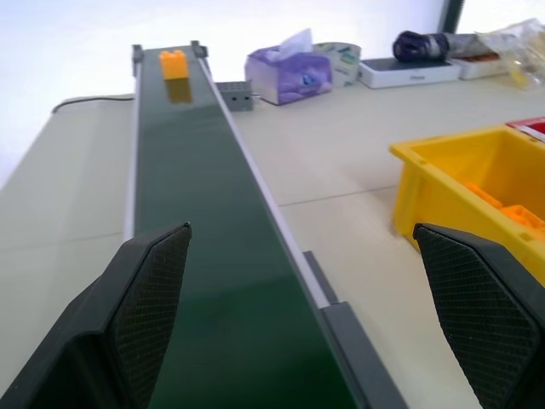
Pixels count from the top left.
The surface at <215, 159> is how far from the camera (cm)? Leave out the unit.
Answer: 25.9
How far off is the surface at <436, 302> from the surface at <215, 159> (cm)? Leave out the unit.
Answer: 19.8
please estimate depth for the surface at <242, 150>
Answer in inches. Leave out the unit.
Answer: 10.8
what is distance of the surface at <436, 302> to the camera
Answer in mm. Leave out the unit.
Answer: 94
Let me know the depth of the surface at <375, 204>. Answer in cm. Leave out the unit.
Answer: 33.6
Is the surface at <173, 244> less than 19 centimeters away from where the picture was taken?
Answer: Yes.
